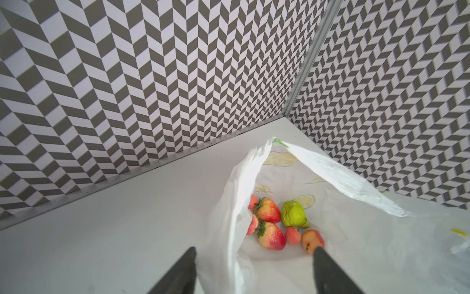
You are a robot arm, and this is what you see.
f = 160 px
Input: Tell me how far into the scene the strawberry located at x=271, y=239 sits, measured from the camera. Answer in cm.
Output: 37.9 centimetres
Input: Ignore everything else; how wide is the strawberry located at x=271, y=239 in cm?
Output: 6.7 centimetres
